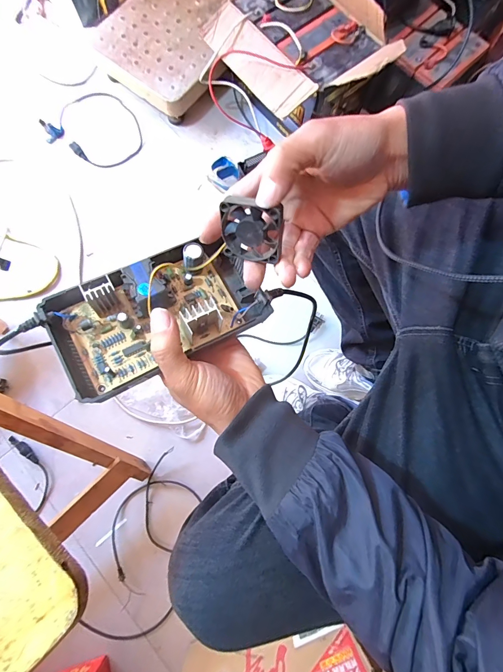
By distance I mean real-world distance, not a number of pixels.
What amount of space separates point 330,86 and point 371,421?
69.6cm

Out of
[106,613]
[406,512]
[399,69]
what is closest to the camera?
[406,512]

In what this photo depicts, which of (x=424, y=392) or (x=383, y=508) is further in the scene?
(x=424, y=392)

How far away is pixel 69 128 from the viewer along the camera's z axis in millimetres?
908

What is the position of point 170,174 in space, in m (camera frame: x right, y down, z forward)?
(-0.217, -0.431, 0.903)

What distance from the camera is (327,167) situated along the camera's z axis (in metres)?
0.245

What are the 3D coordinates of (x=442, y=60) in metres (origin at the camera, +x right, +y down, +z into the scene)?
(0.443, -0.637, 0.782)

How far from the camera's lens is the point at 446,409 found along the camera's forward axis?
1.128 feet

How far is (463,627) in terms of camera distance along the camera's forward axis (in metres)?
0.218

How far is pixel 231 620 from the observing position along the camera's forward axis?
0.279 m

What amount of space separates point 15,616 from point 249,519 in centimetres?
18.0

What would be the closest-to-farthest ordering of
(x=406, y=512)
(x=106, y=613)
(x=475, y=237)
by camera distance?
1. (x=406, y=512)
2. (x=475, y=237)
3. (x=106, y=613)

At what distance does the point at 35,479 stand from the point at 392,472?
77.3 cm

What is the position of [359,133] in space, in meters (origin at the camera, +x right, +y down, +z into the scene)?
(0.076, -0.141, 0.236)

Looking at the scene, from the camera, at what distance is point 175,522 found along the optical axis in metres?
0.731

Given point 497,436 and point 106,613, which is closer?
point 497,436

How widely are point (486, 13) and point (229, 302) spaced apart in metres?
1.220

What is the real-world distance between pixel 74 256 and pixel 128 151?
1.050 feet

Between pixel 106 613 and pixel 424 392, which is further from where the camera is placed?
pixel 106 613

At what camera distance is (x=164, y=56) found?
0.845 meters

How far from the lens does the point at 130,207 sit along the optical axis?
0.894 m

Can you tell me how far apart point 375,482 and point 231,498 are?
5.70 inches

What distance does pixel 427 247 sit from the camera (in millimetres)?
398
